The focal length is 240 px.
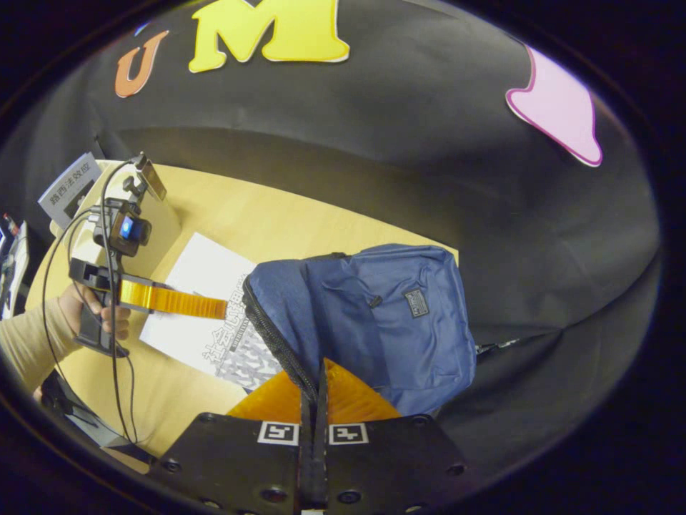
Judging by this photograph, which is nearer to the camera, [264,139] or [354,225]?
[264,139]

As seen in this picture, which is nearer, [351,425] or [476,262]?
[351,425]

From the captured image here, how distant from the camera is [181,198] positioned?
0.497 meters

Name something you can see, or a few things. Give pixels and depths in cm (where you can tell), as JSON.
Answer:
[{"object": "bag", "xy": [373, 315]}, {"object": "bench", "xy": [259, 208], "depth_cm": 50.5}]

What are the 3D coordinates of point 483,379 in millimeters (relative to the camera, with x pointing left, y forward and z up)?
(-330, 389, -290)

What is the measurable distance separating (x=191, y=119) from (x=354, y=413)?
24.71 inches

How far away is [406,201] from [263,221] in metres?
0.301

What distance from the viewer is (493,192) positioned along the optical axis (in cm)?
31.6

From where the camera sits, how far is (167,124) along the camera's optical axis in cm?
38.8

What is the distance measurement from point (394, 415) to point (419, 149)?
1.200 feet

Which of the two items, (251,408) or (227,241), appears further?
(227,241)

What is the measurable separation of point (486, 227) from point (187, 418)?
0.673 m

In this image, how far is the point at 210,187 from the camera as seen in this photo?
0.527m

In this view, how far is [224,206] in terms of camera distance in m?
0.496

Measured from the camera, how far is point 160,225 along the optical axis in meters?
0.363

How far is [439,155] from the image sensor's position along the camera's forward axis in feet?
1.012

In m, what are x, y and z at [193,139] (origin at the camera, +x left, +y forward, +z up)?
(0.345, 0.421, 0.345)

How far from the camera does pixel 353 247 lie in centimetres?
48.2
